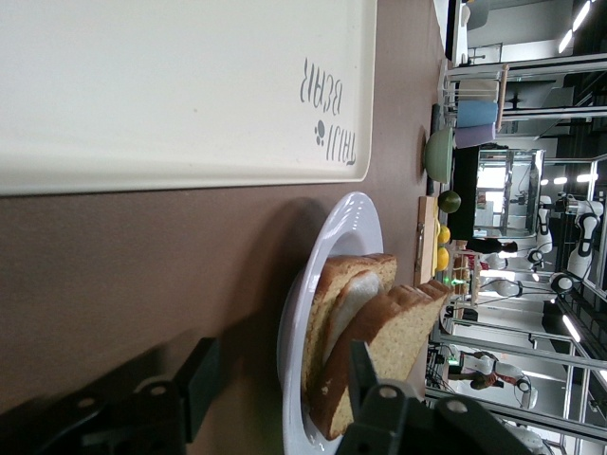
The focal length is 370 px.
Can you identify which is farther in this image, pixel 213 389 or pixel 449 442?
pixel 213 389

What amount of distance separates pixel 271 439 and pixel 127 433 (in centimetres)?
16.2

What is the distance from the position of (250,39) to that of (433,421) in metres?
0.187

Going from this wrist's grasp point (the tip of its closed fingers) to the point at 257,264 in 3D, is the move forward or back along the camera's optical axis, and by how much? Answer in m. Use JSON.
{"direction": "forward", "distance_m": 0.047}

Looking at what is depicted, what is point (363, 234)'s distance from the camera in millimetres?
311

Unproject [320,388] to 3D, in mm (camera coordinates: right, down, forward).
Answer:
(8, 96, 224)

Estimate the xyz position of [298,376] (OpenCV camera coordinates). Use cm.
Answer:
(-0.4, 7.9, 20.0)

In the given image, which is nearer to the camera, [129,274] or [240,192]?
[129,274]

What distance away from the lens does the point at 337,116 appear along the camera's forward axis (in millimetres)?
310

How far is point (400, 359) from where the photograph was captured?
0.283 meters

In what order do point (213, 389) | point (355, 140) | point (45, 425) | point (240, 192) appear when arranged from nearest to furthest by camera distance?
point (45, 425) → point (213, 389) → point (240, 192) → point (355, 140)

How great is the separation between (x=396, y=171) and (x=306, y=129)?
0.344 metres

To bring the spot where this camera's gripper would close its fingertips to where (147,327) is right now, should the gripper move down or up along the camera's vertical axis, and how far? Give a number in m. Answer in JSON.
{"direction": "up", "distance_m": 0.025}

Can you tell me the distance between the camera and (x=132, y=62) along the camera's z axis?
0.125 metres

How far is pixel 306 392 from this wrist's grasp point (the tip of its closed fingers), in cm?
6.8

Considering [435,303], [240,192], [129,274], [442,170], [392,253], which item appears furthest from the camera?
[442,170]

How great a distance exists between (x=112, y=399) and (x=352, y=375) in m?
0.088

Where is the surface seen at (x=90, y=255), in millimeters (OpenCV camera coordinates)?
(-70, 8, 118)

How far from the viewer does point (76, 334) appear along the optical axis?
0.115 m

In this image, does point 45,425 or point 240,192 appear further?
point 240,192

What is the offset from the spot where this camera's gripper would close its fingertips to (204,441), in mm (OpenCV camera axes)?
(-39, 39, 12)

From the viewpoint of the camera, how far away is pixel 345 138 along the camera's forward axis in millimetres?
336

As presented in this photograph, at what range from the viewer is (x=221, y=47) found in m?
0.167

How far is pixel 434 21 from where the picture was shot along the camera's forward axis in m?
0.877

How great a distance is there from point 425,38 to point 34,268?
32.83 inches

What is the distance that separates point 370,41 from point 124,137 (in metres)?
0.307

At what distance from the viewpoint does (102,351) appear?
0.124 meters
